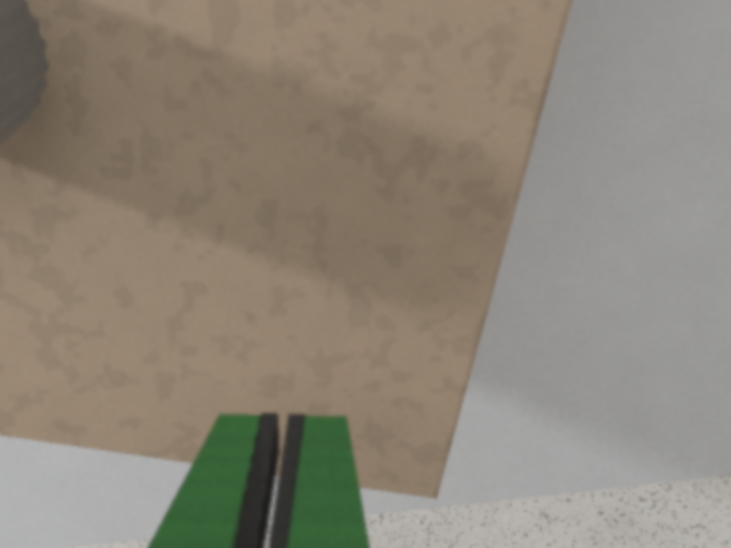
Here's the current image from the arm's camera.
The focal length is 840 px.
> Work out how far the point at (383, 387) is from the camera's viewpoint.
About 0.117 m.
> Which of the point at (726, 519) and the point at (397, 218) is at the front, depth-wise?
The point at (397, 218).
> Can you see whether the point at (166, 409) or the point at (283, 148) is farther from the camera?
The point at (166, 409).
